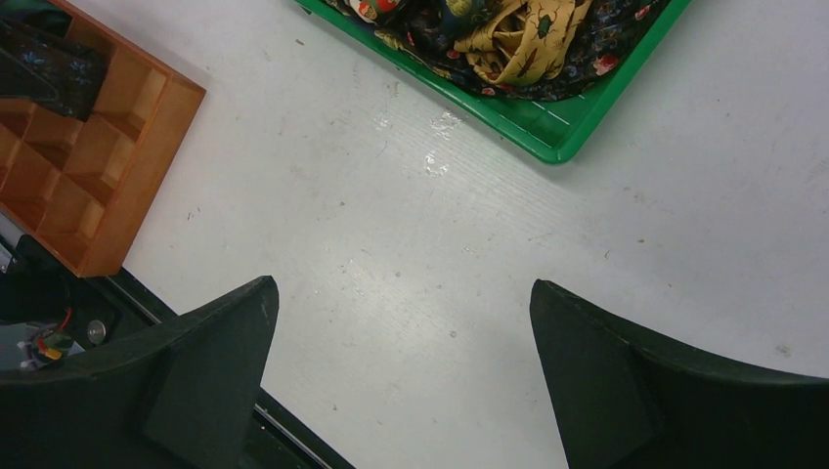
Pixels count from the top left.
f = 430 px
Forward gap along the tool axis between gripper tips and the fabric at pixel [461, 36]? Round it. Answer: Approximately 27 cm
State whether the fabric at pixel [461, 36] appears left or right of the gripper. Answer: Right
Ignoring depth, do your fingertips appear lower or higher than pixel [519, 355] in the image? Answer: Higher
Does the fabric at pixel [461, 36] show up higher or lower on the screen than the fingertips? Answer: Higher
